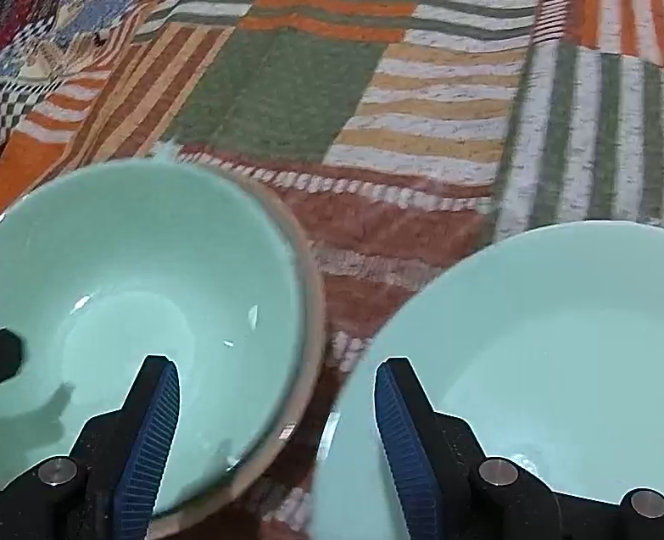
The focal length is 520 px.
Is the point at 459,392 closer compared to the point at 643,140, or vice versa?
the point at 459,392

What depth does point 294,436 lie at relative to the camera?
7.45 inches

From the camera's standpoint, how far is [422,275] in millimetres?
210

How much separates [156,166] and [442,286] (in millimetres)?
121

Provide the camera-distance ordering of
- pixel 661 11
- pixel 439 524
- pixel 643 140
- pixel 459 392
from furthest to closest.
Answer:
pixel 661 11 → pixel 643 140 → pixel 459 392 → pixel 439 524

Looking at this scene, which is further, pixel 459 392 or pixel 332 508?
pixel 459 392

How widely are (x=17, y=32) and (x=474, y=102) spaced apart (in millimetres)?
716

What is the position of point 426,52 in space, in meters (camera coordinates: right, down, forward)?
(0.056, -0.121, 0.276)

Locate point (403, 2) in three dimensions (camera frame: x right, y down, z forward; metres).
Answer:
(0.049, -0.167, 0.299)

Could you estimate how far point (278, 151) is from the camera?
0.26 m

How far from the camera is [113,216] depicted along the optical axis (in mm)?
209

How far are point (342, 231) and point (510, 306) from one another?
83 millimetres

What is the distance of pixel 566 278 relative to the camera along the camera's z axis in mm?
177

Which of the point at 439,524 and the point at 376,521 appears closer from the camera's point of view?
the point at 439,524

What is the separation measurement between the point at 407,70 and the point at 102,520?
26.4 cm

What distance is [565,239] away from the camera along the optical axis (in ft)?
0.59

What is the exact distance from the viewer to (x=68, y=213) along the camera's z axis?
0.20 m

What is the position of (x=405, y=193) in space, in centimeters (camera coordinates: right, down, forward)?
(3.3, -3.3, 22.8)

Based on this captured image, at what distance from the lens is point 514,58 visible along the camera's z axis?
25.0cm

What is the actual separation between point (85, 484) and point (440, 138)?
0.21 m

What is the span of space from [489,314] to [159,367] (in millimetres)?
117

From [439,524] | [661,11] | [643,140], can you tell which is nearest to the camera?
[439,524]

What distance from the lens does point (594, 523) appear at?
71mm
